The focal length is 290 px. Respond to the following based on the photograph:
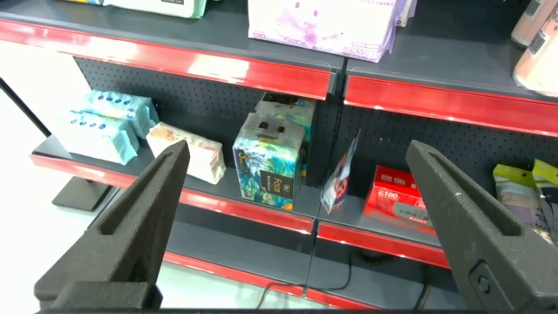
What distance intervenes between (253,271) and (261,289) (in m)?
0.173

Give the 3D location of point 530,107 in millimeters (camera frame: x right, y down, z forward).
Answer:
(311, -68, 343)

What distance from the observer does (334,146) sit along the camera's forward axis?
31.33 inches

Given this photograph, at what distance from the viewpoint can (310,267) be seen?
3.219 ft

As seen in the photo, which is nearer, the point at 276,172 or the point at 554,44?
the point at 554,44

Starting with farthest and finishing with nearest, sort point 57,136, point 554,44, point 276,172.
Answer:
point 57,136
point 276,172
point 554,44

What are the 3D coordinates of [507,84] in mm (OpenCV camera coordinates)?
(296, -101, 359)

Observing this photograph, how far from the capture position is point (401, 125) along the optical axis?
73.7 cm

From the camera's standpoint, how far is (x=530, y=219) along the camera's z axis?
630 millimetres

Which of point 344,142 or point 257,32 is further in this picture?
point 344,142

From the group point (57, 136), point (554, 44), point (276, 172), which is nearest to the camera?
point (554, 44)

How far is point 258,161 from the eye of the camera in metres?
0.577

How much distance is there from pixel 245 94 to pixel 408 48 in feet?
1.542

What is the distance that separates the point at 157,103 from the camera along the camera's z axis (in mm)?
908

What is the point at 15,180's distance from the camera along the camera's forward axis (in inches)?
56.59

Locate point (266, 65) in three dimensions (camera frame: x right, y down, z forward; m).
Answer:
(-0.015, -0.136, 0.400)

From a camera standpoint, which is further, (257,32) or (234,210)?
(234,210)

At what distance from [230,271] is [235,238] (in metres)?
0.117

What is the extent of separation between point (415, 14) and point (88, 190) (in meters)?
1.482

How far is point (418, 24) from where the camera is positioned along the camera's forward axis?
0.472 m

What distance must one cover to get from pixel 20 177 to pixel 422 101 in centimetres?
185.9

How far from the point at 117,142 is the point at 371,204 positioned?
2.136ft

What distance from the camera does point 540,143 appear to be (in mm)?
677
